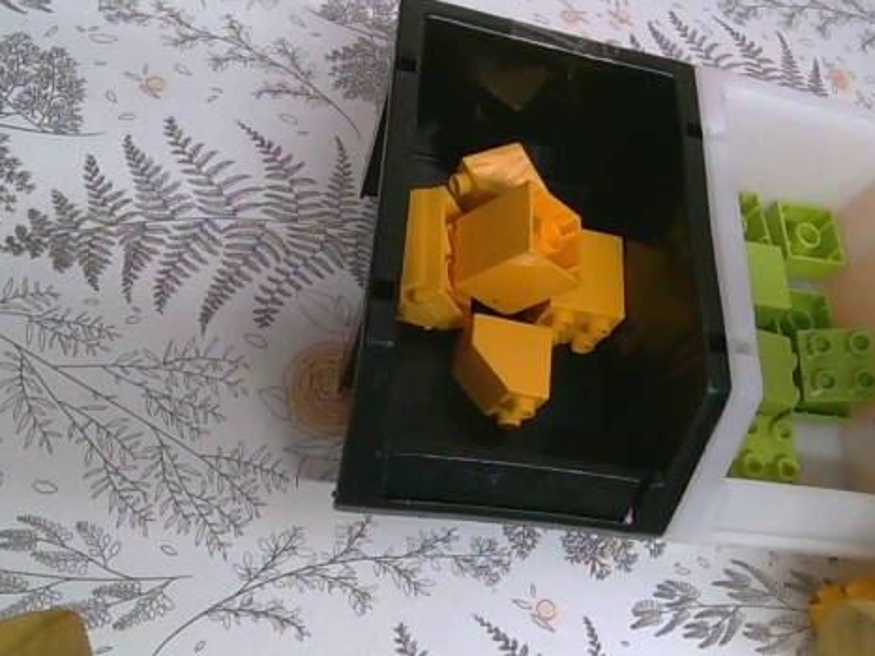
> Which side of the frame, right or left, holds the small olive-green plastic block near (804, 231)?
right
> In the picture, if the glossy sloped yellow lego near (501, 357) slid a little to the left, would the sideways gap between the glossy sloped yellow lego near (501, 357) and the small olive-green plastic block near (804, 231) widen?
yes
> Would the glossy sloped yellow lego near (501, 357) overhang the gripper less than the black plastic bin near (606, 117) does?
yes
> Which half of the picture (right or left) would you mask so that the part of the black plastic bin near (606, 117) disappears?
right
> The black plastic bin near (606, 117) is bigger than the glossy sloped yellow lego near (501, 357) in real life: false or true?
true
